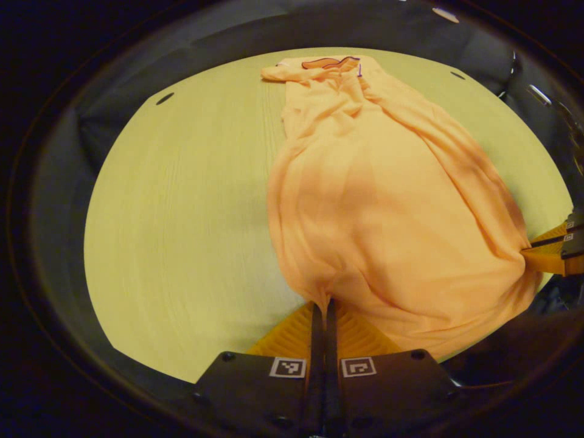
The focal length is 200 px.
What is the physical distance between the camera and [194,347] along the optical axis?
0.139 m

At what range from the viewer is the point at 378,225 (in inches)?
5.76

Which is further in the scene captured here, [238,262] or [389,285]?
[238,262]

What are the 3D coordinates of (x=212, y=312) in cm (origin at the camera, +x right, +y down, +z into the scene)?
(-7.7, 9.5, 14.9)

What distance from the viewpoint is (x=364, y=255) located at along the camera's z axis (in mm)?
142

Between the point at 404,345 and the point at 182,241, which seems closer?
the point at 404,345

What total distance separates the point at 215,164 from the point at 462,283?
0.290 meters

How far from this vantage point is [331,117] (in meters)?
0.191

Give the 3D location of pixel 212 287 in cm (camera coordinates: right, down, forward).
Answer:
(-7.5, 6.9, 15.7)

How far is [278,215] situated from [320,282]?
0.239 feet

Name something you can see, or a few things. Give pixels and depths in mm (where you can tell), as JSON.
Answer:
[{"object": "orange shirt", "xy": [384, 201], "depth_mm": 153}, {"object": "light wooden table", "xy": [177, 213], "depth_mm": 190}, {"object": "collar", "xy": [330, 62]}]

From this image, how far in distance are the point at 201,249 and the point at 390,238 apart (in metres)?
0.170

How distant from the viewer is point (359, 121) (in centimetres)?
18.9

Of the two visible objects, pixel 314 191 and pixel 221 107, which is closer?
pixel 314 191

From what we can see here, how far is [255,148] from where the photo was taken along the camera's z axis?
0.665 feet

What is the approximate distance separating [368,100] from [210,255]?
0.282 meters

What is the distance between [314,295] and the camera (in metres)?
0.142

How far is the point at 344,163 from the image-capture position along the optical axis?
0.171 meters
